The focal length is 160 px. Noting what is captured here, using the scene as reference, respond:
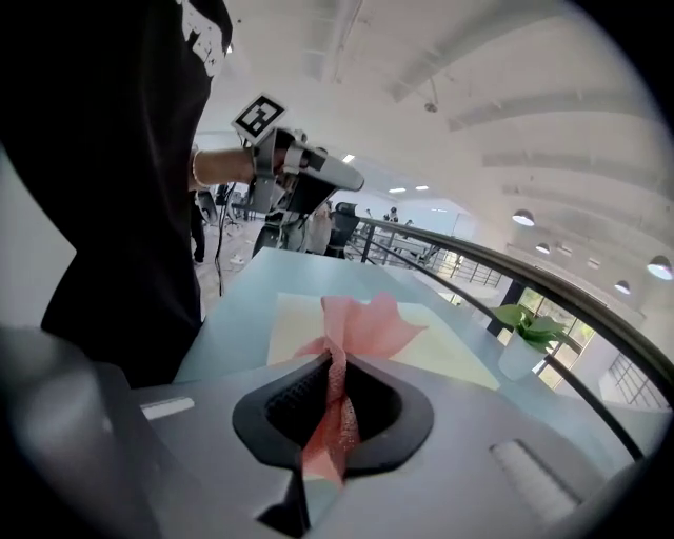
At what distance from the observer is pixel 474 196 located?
338.7 centimetres

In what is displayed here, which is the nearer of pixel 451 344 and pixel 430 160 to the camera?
pixel 451 344

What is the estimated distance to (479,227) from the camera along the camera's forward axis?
13.783 feet

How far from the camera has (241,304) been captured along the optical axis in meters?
0.31

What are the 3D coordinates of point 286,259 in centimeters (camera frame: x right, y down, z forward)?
(-21.3, -5.8, 63.3)

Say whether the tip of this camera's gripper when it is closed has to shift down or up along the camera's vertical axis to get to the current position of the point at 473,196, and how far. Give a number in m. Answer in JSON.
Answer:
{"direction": "up", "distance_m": 2.223}

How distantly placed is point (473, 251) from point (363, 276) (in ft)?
1.73

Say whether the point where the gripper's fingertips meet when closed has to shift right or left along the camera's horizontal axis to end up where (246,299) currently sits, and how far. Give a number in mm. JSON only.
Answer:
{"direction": "left", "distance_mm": 202}

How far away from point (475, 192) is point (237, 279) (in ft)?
18.27

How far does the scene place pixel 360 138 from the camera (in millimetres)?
2413

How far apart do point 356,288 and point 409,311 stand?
0.22 meters

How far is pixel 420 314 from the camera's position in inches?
12.65

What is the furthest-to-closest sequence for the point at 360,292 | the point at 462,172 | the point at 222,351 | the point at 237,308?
the point at 462,172 → the point at 360,292 → the point at 237,308 → the point at 222,351

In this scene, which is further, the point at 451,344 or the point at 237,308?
the point at 237,308

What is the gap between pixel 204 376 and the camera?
0.15m

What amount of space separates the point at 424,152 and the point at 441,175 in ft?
2.31

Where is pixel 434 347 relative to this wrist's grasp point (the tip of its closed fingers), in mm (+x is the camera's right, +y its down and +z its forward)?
(164, 69, 117)

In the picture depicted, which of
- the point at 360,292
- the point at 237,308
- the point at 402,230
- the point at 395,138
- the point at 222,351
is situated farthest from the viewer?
the point at 395,138

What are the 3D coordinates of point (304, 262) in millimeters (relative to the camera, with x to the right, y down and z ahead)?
(-141, -46, 649)

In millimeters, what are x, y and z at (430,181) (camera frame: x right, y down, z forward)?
(2089, -2109, 3031)

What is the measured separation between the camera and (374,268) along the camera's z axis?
81.0 cm

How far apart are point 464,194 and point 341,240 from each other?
13.137ft

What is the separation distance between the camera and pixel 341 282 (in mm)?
550

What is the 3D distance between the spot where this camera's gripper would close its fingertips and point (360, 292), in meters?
0.42

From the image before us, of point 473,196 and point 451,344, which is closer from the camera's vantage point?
point 451,344

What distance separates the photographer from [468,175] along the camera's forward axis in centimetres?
309.9

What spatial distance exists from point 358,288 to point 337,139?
3.07m
